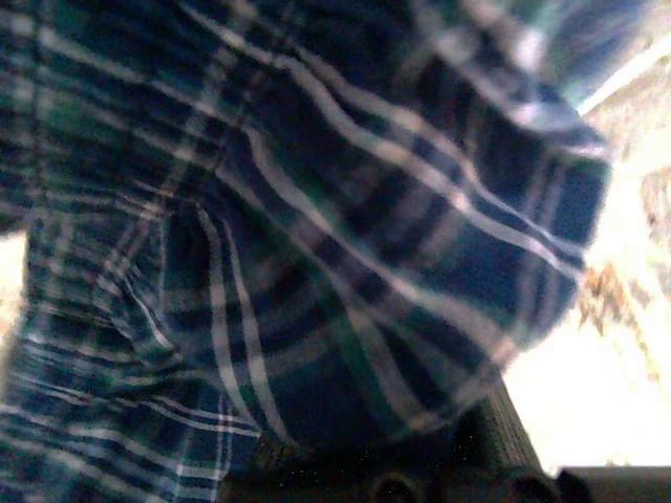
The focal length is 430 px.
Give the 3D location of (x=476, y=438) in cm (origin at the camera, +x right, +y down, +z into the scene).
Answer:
(2.0, 2.9, 6.3)

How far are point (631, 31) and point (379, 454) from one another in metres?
0.09

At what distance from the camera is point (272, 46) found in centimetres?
7.3

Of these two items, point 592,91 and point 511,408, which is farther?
point 592,91

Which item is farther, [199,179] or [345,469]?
[199,179]

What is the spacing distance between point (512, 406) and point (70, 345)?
4.08 inches

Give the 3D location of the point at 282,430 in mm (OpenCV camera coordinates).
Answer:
(-9, 29, 67)

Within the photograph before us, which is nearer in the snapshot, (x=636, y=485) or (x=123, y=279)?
(x=636, y=485)

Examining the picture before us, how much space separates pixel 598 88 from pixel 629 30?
0.036 feet

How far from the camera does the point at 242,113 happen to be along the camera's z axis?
0.257ft

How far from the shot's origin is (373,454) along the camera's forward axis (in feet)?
0.21

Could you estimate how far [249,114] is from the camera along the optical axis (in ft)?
0.26

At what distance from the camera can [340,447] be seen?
0.210 ft

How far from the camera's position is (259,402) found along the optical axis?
68 millimetres

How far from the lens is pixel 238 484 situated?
2.62 inches

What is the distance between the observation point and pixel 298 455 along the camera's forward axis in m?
0.06

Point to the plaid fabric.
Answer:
[316,262]
